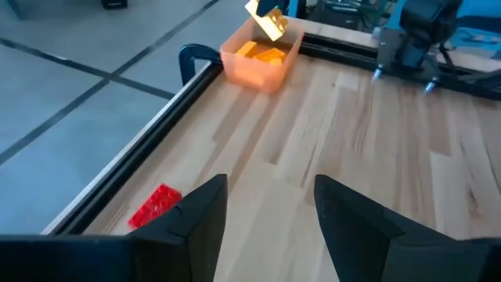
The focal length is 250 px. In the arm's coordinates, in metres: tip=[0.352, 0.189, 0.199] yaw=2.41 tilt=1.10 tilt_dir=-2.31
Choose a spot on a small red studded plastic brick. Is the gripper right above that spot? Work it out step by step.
Small red studded plastic brick: at (166, 196)
Spot straight below the gripper: below the image
Gap right in the image ≈ -0.113 m
Gap up in the image ≈ 0.107 m
Image right, in the arm's axes = (cos(yaw), sin(yaw)) = (cos(2.41), sin(2.41)) = (-0.744, 0.668)
Image up, in the arm's axes = (-sin(yaw), cos(yaw)) = (-0.668, -0.744)
Move = gap right · image right + gap up · image up = -0.113 · (-0.744, 0.668) + 0.107 · (-0.668, -0.744) = (0.013, -0.155) m
Goal = tip + move = (0.352, 0.189) + (0.013, -0.155) = (0.365, 0.034) m
Length of the move = √(0.013² + (-0.155)²) = 0.156 m
Lined up (within 0.02 m)? 0.156 ≥ 0.02, so no
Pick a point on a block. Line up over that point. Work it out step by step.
Block: at (272, 23)
Spot straight below the gripper: below the image
Gap right in the image ≈ 0.030 m
Gap up in the image ≈ 0.433 m
Image right, in the arm's axes = (cos(yaw), sin(yaw)) = (cos(2.41), sin(2.41)) = (-0.744, 0.668)
Image up, in the arm's axes = (-sin(yaw), cos(yaw)) = (-0.668, -0.744)
Move = gap right · image right + gap up · image up = 0.030 · (-0.744, 0.668) + 0.433 · (-0.668, -0.744) = (-0.312, -0.302) m
Goal = tip + move = (0.352, 0.189) + (-0.312, -0.302) = (0.040, -0.113) m
Length of the move = √((-0.312)² + (-0.302)²) = 0.434 m
Already lined up (within 0.02 m)? 0.434 ≥ 0.02, so no
